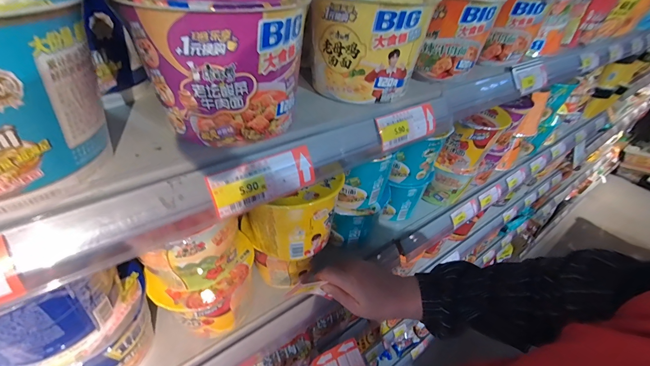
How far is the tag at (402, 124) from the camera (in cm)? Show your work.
Edges: (379, 135), (435, 118)
Actual span ≈ 6.9 cm
Span in the image = √((435 - 379)² + (135 - 118)²) = 59 px
Focal length ≈ 310 px
Distance = focal length · actual span / span in the image = 310 · 6.9 / 59 = 36.3 cm
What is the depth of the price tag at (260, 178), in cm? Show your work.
Edges: (211, 199), (313, 164)
Actual span ≈ 9.2 cm
Span in the image = √((313 - 211)² + (199 - 164)²) = 108 px
Distance = focal length · actual span / span in the image = 310 · 9.2 / 108 = 26.4 cm
